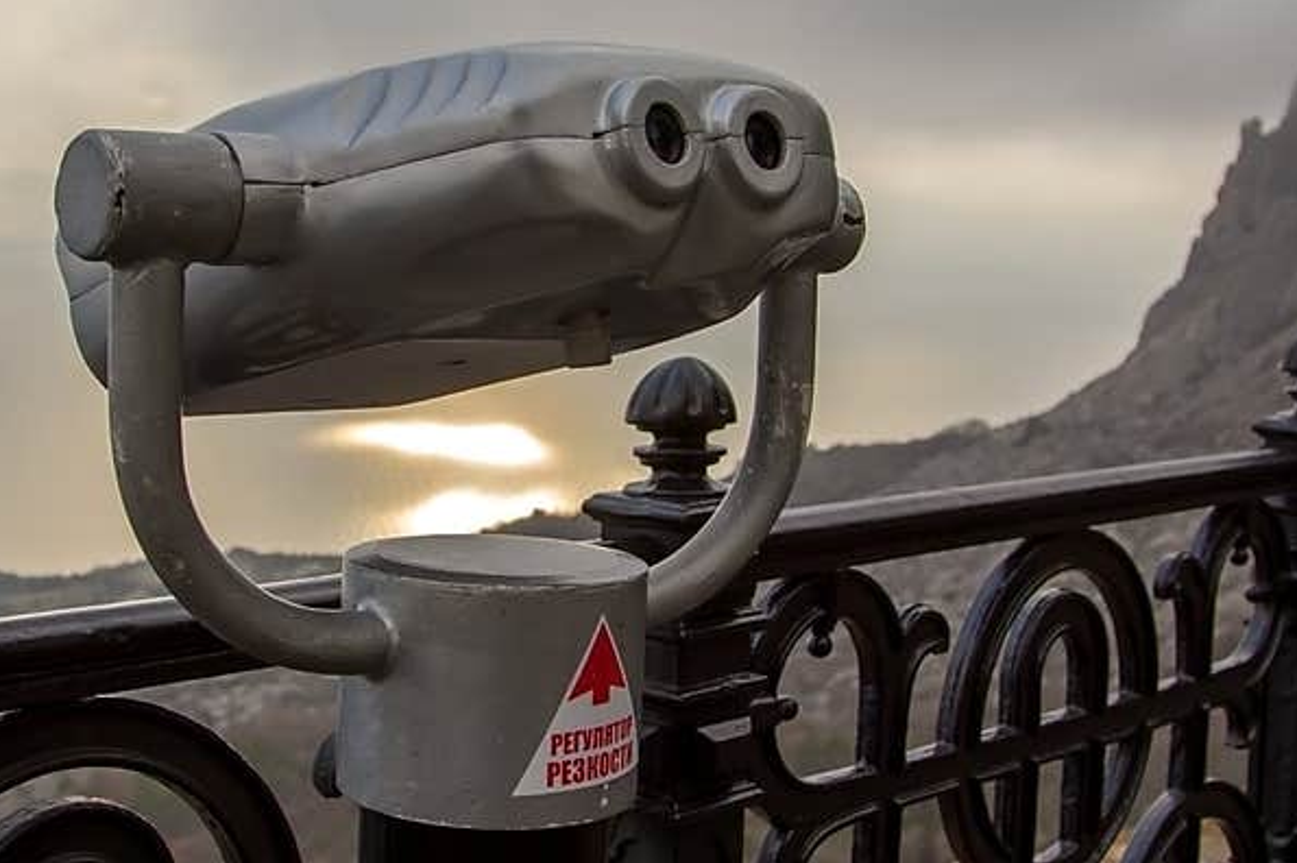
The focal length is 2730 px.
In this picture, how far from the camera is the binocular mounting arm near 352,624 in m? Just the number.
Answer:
1.70
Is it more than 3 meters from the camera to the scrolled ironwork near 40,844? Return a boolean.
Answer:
false
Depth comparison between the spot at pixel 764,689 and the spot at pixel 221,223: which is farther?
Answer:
spot at pixel 764,689
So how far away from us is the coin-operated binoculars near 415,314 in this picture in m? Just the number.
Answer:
1.59
